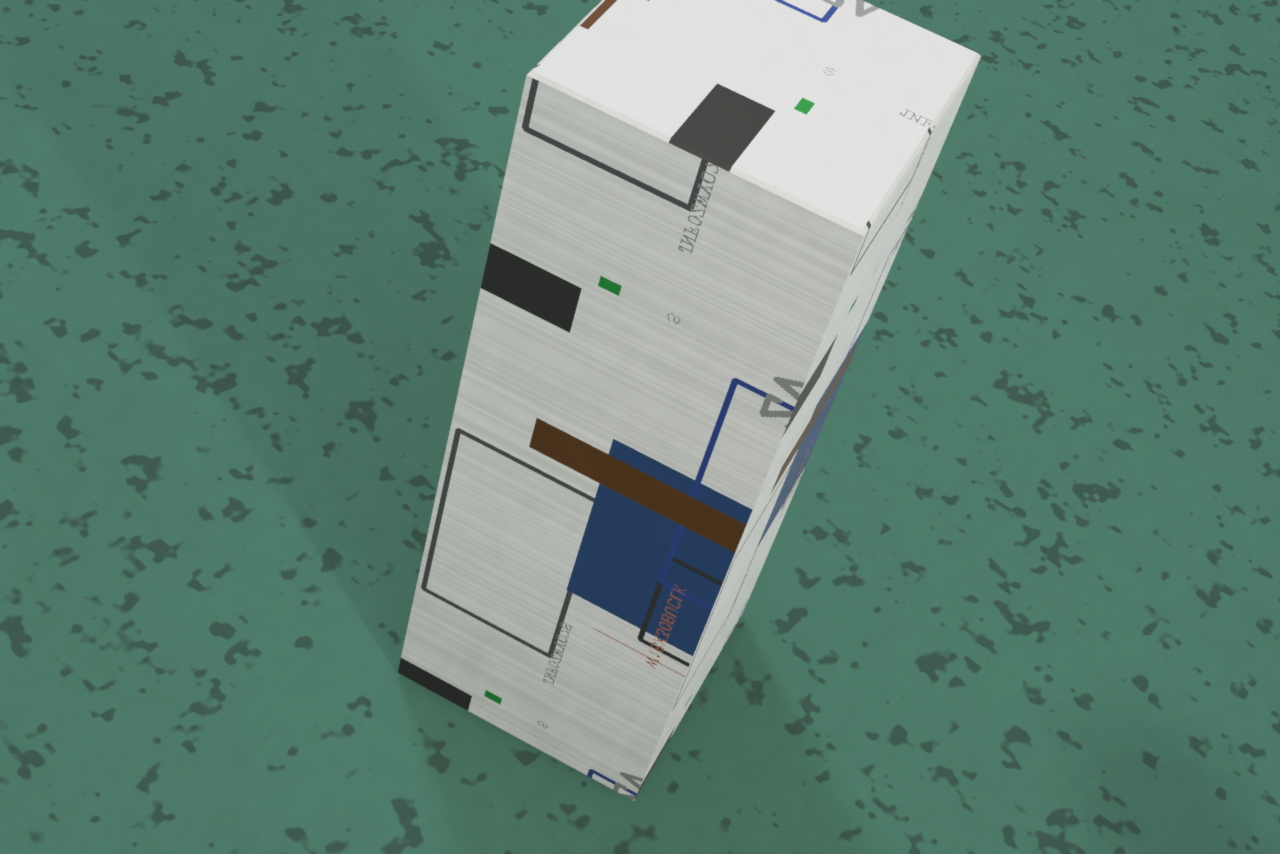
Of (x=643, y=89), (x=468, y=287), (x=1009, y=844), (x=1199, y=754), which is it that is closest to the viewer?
(x=643, y=89)

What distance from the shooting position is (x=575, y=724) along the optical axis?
445 mm

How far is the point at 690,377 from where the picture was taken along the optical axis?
14.16 inches

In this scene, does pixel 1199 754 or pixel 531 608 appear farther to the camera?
pixel 1199 754

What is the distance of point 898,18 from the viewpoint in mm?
372

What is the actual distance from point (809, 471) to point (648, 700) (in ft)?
0.454

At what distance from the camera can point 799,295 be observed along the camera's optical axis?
33.6 cm

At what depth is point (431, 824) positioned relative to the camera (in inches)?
17.23

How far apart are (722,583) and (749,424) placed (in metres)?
0.046

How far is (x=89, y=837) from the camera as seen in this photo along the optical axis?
0.416m

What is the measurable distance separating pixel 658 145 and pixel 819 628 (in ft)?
0.693

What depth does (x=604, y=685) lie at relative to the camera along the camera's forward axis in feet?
1.413

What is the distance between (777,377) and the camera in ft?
1.148

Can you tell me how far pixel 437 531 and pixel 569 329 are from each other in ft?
0.258

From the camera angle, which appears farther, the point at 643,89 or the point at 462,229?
the point at 462,229

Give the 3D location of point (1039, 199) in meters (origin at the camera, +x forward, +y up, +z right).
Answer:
(0.667, 0.083, 0.145)

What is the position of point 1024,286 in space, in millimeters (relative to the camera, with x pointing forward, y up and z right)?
(630, 48, 132)

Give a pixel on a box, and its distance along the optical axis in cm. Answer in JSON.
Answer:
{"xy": [662, 351], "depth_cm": 35.9}
